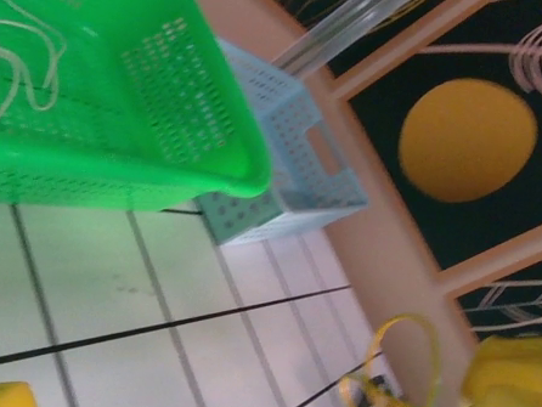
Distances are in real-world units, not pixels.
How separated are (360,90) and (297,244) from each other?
31.3 cm

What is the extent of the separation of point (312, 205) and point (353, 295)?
0.140m

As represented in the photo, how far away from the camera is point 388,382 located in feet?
1.906

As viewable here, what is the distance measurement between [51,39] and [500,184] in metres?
0.583

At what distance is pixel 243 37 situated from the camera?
73.7 centimetres

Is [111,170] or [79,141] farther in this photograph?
[79,141]

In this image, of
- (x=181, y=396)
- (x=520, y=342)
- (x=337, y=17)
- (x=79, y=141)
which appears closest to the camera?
(x=520, y=342)

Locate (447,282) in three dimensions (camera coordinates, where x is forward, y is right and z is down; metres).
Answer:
(0.697, 0.255, 0.115)

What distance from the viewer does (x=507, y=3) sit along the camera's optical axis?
0.695m

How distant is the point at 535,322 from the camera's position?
642 mm

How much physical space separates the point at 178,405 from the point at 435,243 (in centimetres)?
50.7

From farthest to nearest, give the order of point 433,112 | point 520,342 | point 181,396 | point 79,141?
point 433,112 > point 79,141 > point 181,396 > point 520,342

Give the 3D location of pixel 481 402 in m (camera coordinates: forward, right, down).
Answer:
(0.093, 0.041, 0.039)

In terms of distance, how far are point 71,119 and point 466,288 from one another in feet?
1.858

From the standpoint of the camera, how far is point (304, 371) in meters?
0.469

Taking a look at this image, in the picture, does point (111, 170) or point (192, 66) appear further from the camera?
point (192, 66)

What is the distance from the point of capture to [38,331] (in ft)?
0.844

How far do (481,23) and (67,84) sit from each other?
0.587 meters

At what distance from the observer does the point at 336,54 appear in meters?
0.804

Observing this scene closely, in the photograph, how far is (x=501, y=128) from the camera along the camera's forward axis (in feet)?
2.247

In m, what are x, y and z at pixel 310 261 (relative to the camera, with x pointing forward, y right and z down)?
(0.621, 0.050, 0.076)

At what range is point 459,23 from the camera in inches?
28.50

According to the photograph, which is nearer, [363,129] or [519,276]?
[519,276]
